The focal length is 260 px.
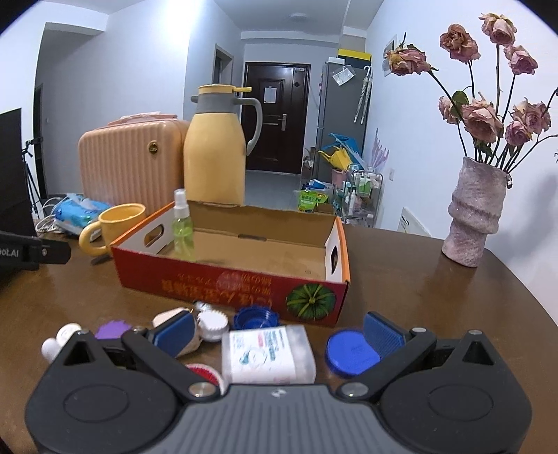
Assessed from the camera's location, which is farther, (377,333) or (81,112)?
(81,112)

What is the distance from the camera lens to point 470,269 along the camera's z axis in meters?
0.485

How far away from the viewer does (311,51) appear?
3.471 metres

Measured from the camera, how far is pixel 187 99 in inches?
92.29

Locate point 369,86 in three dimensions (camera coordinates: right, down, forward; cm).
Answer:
(100.5, -186.1, 235.8)

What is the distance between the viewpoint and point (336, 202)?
2501 mm

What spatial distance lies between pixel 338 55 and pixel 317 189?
1.719 metres

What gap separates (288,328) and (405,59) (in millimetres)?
422

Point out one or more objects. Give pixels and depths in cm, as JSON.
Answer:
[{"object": "blue lid", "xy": [256, 318], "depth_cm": 29.8}, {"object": "white ridged cap", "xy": [213, 325], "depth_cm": 27.9}, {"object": "green spray bottle", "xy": [182, 227], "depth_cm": 37.2}, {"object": "red cardboard box", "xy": [230, 283], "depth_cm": 30.2}]

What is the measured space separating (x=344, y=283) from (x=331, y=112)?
2.875m

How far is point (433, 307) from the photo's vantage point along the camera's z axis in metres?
0.363

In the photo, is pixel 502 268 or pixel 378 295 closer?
pixel 378 295

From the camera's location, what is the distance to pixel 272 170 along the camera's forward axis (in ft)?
15.005

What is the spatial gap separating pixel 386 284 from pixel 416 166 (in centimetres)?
119.4

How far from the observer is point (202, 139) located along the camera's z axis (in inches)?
18.57

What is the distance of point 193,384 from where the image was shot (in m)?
0.058

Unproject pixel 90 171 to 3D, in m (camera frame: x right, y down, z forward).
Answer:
(-0.474, -0.203, 0.499)

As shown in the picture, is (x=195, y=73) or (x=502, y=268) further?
(x=195, y=73)
